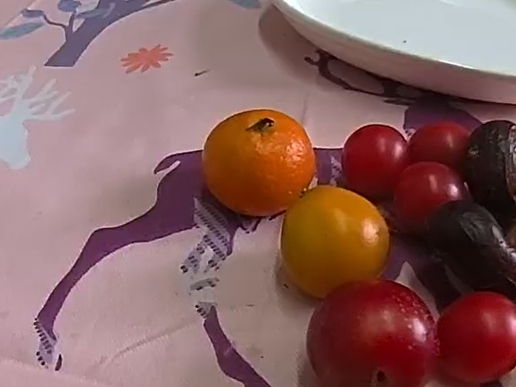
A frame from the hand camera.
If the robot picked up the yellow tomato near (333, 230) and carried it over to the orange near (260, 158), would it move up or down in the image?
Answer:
up
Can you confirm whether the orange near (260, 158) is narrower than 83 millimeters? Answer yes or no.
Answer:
Yes
